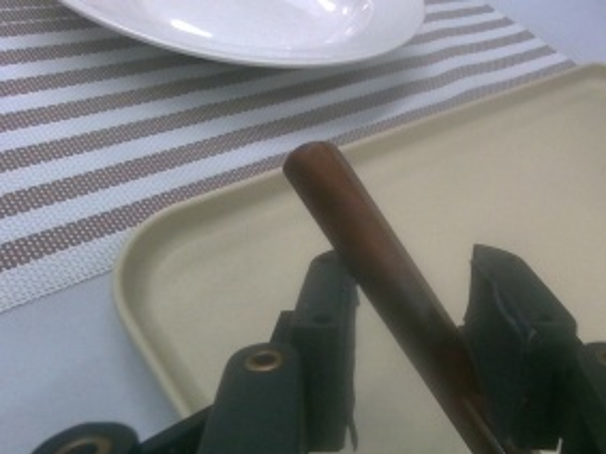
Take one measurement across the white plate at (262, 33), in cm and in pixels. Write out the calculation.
True span: about 14.3 cm
Edge pixels: (123, 33), (414, 33)
Apparent span = 414 - 123 = 291 px
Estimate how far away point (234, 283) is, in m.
0.164
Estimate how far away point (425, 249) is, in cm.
19.7
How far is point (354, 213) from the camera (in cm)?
8.8
